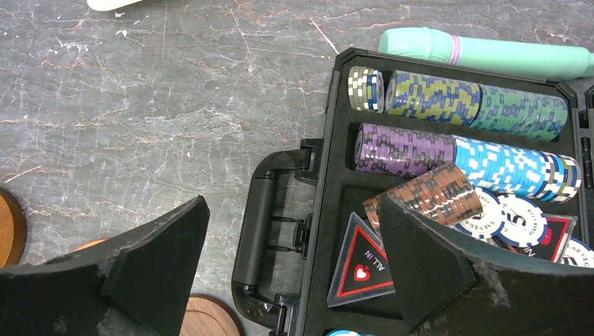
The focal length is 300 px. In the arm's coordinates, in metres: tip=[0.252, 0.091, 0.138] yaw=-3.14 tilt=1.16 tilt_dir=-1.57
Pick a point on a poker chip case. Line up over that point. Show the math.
Poker chip case: at (295, 314)
Spot straight below the gripper: (291, 224)
Gap right in the picture ≈ 0.004 m
Gap up in the picture ≈ -0.066 m
Picture right, in the arm's axes = (cos(yaw), sin(yaw)) = (cos(-3.14), sin(-3.14)) = (-1.000, -0.002)
Picture up, in the arm's axes = (-sin(yaw), cos(yaw)) = (0.002, -1.000)
Move = gap right × picture right + gap up × picture up = 0.004 × (-1.000, -0.002) + (-0.066) × (0.002, -1.000) = (-0.004, 0.066) m
New position = tip + move = (0.252, 0.091) + (-0.004, 0.066) = (0.248, 0.157) m
Distance to move = √((-0.004)² + 0.066²) = 0.066 m
Lined up before the move (within 0.02 m)? 0.066 ≥ 0.02, so no
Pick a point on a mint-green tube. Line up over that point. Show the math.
Mint-green tube: at (545, 61)
Spot straight below the gripper: (291, 224)
Gap right in the picture ≈ 0.245 m
Gap up in the picture ≈ 0.155 m
Picture right, in the arm's axes = (cos(yaw), sin(yaw)) = (cos(-3.14), sin(-3.14)) = (-1.000, -0.002)
Picture up, in the arm's axes = (-sin(yaw), cos(yaw)) = (0.002, -1.000)
Move = gap right × picture right + gap up × picture up = 0.245 × (-1.000, -0.002) + 0.155 × (0.002, -1.000) = (-0.245, -0.155) m
New position = tip + move = (0.252, 0.091) + (-0.245, -0.155) = (0.007, -0.064) m
Distance to move = √((-0.245)² + (-0.155)²) = 0.290 m
Lined up before the move (within 0.02 m)? 0.290 ≥ 0.02, so no
